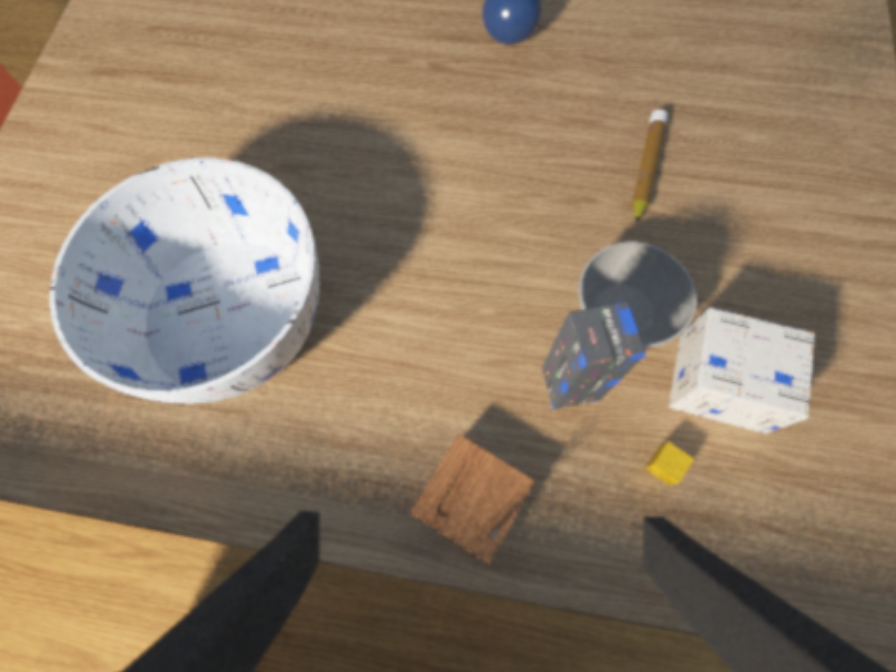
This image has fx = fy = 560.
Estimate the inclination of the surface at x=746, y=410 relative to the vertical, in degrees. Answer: roughly 1 degree
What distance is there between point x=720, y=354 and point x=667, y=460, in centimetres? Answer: roughly 10 cm
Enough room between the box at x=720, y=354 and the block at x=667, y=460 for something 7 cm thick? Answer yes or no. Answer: no
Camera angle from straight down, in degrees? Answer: roughly 21 degrees
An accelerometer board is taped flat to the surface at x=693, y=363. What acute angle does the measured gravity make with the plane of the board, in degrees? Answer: roughly 1 degree
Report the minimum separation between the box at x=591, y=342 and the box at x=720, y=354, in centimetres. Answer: roughly 6 cm
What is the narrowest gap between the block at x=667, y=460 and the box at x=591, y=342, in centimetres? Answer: roughly 6 cm
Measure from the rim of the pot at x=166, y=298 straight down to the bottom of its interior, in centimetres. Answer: roughly 10 cm
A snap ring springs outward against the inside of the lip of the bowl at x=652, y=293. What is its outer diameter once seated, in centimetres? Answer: roughly 10 cm
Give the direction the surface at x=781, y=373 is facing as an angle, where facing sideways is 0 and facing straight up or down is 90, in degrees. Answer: roughly 90 degrees
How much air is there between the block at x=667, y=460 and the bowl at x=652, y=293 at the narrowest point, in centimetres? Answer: roughly 8 cm
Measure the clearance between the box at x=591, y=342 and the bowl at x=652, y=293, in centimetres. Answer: roughly 1 cm
